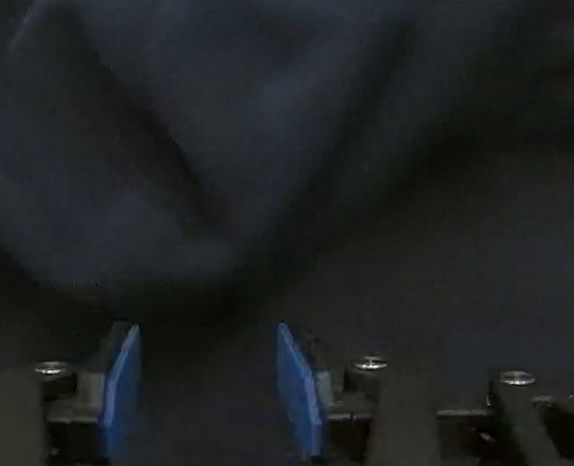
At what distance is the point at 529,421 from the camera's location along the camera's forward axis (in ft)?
0.27

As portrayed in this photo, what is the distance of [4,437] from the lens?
0.237ft

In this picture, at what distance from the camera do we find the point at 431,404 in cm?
8.8

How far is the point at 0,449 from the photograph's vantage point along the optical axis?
0.227 ft
